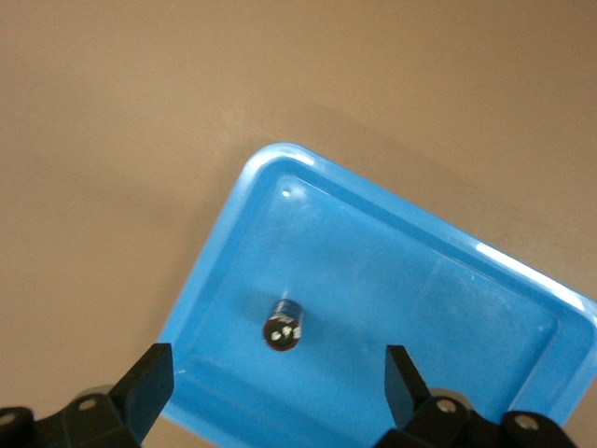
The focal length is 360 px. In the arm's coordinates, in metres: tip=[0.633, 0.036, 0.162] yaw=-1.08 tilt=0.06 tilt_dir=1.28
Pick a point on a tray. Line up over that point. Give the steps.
Tray: pixel (438, 281)
Spot straight below the gripper: (297, 287)
Gap right in the picture ≈ 0.127 m
Gap up in the picture ≈ 0.004 m
Picture right, in the arm's axes = (cos(yaw), sin(yaw)) = (cos(-1.08), sin(-1.08)) = (0.471, -0.882)
Picture up, in the arm's axes = (-sin(yaw), cos(yaw)) = (0.882, 0.471)
Move = gap right × picture right + gap up × picture up = 0.127 × (0.471, -0.882) + 0.004 × (0.882, 0.471) = (0.063, -0.110) m
New position = tip + move = (0.633, 0.036) + (0.063, -0.110) = (0.696, -0.074) m
Distance to move = √(0.063² + (-0.110)²) = 0.127 m
Lined up to begin with (within 0.02 m)? 0.127 ≥ 0.02, so no
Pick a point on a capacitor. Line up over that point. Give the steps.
Capacitor: pixel (284, 323)
Spot straight below the gripper: (297, 287)
Gap right in the picture ≈ -0.008 m
Gap up in the picture ≈ -0.019 m
Picture right, in the arm's axes = (cos(yaw), sin(yaw)) = (cos(-1.08), sin(-1.08)) = (0.471, -0.882)
Picture up, in the arm's axes = (-sin(yaw), cos(yaw)) = (0.882, 0.471)
Move = gap right × picture right + gap up × picture up = -0.008 × (0.471, -0.882) + (-0.019) × (0.882, 0.471) = (-0.021, -0.002) m
New position = tip + move = (0.633, 0.036) + (-0.021, -0.002) = (0.612, 0.034) m
Distance to move = √((-0.021)² + (-0.002)²) = 0.021 m
Lined up to begin with (within 0.02 m)? 0.021 ≥ 0.02, so no
